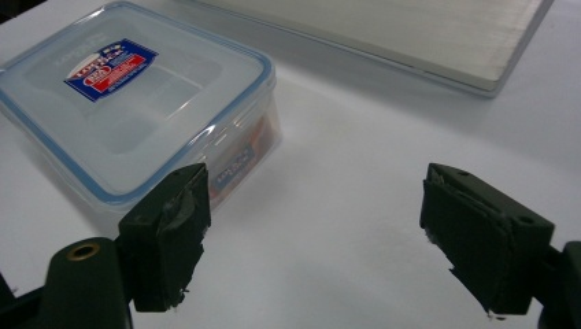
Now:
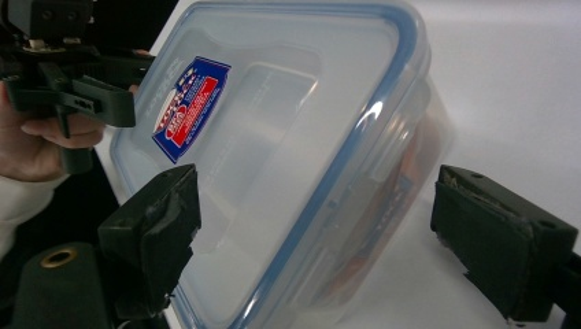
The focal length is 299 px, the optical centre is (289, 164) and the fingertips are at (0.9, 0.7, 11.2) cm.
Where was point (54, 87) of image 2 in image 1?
out of view
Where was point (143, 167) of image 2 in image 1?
[47, 101]
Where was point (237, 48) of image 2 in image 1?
[163, 45]
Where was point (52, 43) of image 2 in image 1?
out of view
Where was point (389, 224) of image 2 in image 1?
[236, 175]
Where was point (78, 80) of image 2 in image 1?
out of view
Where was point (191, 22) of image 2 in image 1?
[119, 13]
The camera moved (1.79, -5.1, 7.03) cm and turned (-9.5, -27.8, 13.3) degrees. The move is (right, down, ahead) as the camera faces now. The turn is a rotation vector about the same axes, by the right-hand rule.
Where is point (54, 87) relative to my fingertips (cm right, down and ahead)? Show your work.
In image 1: out of view, so can't triangulate
Estimated depth ~ 18.7 cm
Right of the camera ~ -14.9 cm
Down from the camera ~ -4.9 cm
Offset = (right, down, depth) - fingertips = (-14.9, -4.9, 18.7) - (0.9, 0.7, 11.2) = (-15.8, -5.6, 7.5) cm
Would the fingertips close on that exact spot? no
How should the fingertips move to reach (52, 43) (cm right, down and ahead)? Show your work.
In image 1: out of view, so can't triangulate
Estimated depth ~ 23.2 cm
Right of the camera ~ -18.6 cm
Down from the camera ~ -9.5 cm
Offset = (right, down, depth) - fingertips = (-18.6, -9.5, 23.2) - (0.9, 0.7, 11.2) = (-19.5, -10.2, 12.0) cm
Would the fingertips close on that exact spot? no
